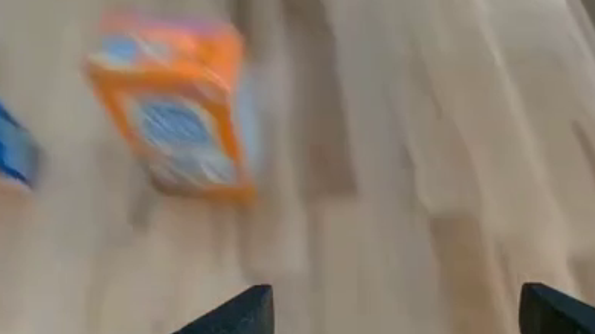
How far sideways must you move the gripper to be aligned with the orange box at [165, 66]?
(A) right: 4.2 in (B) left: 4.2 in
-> (B)
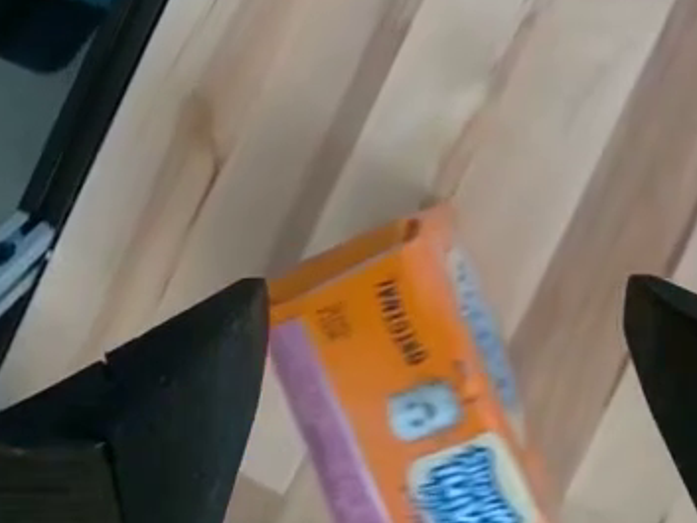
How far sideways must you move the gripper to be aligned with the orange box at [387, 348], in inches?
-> left: 0.5 in
